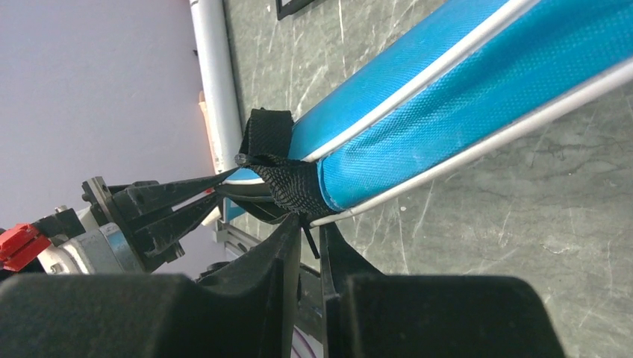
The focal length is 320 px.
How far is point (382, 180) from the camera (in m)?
0.101
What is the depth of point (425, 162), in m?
0.091
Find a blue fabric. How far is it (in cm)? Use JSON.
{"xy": [568, 40], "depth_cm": 6.5}
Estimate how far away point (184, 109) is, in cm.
81.4
